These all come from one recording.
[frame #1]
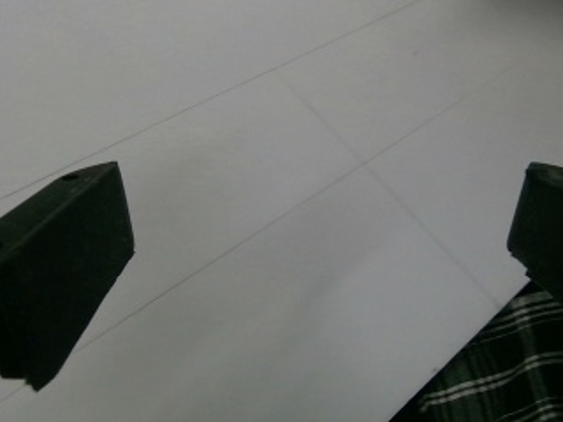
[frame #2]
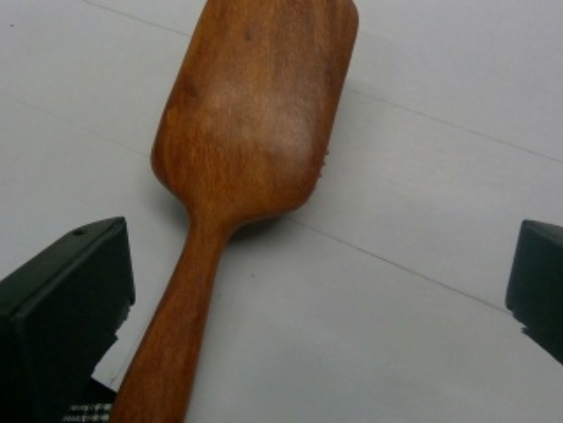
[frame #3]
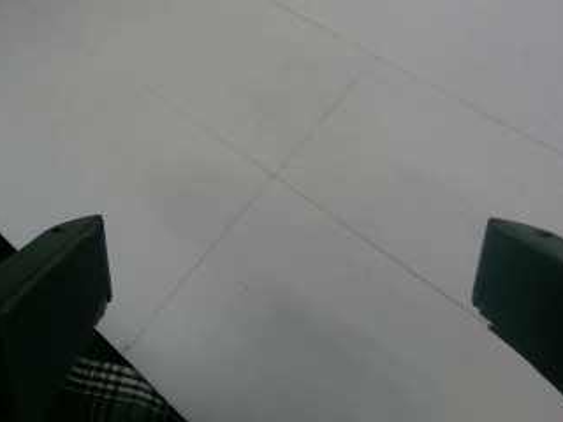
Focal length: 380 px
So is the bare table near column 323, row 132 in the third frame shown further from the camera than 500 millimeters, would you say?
no

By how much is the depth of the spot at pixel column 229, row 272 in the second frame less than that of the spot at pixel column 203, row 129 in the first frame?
41 millimeters

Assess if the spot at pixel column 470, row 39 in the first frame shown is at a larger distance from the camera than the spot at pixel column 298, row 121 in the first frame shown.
yes

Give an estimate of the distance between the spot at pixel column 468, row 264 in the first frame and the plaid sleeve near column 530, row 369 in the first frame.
88 millimeters

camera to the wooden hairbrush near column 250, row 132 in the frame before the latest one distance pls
171 millimeters

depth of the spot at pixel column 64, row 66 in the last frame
221 millimeters

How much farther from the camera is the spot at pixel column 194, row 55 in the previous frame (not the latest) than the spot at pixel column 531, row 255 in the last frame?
110 millimeters

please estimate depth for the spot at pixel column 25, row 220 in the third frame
187 millimeters

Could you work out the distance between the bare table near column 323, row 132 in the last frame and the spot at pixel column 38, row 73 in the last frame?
175 millimeters

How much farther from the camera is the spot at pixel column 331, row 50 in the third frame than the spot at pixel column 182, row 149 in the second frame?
47 millimeters

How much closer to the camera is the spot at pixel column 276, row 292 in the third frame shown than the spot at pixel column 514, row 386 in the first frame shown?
50 millimeters

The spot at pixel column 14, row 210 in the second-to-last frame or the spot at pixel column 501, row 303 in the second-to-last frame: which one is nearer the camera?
the spot at pixel column 501, row 303 in the second-to-last frame

